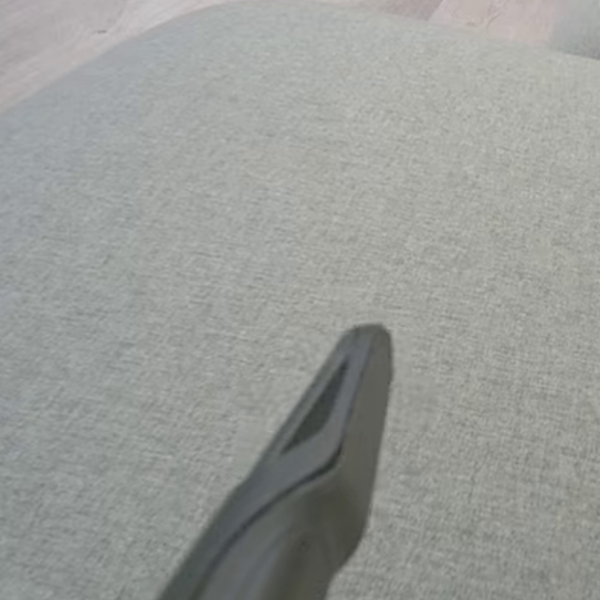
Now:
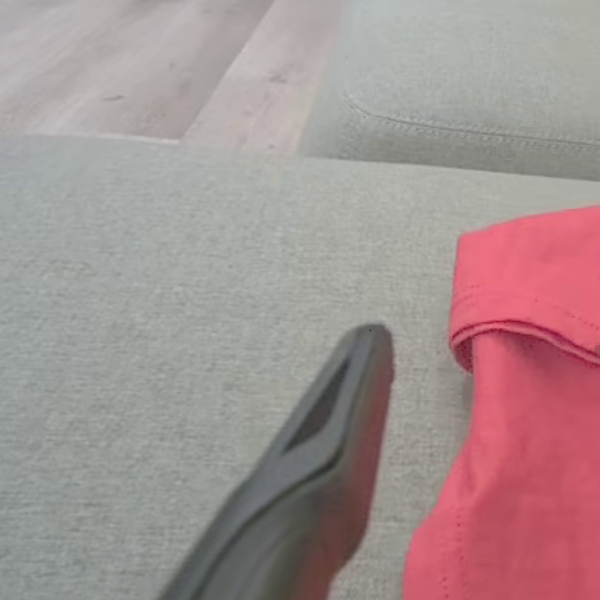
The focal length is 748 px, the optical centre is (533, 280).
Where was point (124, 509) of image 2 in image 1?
[477, 327]
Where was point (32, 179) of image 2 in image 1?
[356, 40]
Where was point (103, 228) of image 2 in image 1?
[425, 89]
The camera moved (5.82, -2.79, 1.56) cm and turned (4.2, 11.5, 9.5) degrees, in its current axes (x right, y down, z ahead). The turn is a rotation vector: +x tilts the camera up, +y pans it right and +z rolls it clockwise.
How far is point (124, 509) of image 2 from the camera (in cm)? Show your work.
In image 1: (477, 327)
Lens distortion: small
With the camera's turn undone = (477, 327) rotated by (-4.2, -11.5, -9.5) degrees = (335, 407)
Disparity in x = 335 - 124 = 211 px
Pixels from centre = 335 - 533 = -198 px
Depth = (focal length × move right - pixels from centre × move ahead) / disparity = (748 × 5.82 - (-198) × 1.56) / 211 = (4353.36 - (-308.88)) / 211 = 4662.24 / 211 = 22.1 cm
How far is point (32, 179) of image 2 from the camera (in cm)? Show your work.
In image 1: (356, 40)
Lens distortion: too large to triangulate
Estimated depth ≈ 37.5 cm
